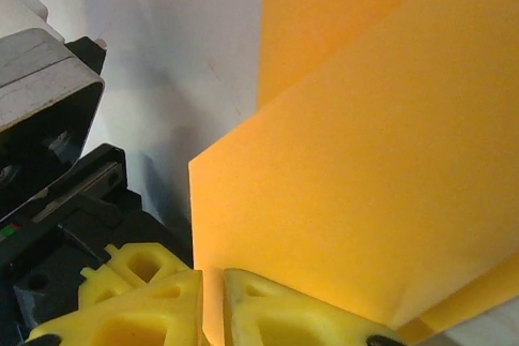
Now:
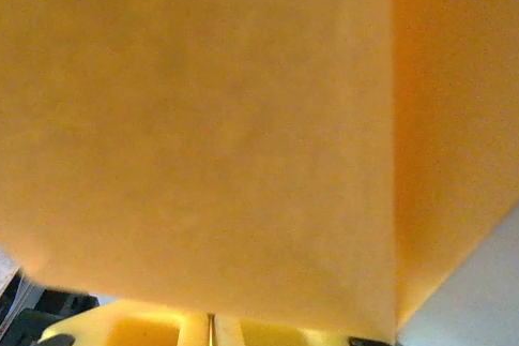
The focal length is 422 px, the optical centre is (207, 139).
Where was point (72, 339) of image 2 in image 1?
on the gripper
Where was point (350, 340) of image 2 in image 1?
on the gripper
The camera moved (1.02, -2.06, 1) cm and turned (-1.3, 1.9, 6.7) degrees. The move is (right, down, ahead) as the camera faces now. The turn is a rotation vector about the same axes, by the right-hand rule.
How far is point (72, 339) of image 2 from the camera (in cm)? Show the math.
In image 1: it moves with the camera, so can't triangulate
Depth: about 6.3 cm
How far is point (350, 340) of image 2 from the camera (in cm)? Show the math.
In image 1: it moves with the camera, so can't triangulate
Depth: about 6.3 cm
